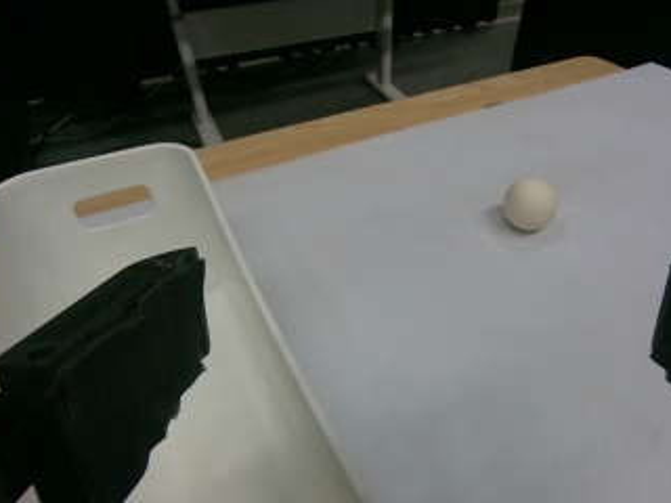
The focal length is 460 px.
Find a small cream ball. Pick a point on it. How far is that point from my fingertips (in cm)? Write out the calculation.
Where the fingertips would meet: at (429, 278), depth: about 11.2 cm
Small cream ball: at (531, 202), depth: about 32.9 cm
Ahead = object depth - fingertip depth = 32.9 - 11.2 = 21.7 cm
Right of the fingertips: about 9.5 cm
Down from the fingertips: about -4.2 cm
Distance = sqrt(ahead^2 + right^2 + down^2) = sqrt(21.7^2 + 9.5^2 + (-4.2)^2) = 24.1 cm
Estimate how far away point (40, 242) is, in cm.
24.7
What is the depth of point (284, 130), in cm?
49.7
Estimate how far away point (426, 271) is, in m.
0.318
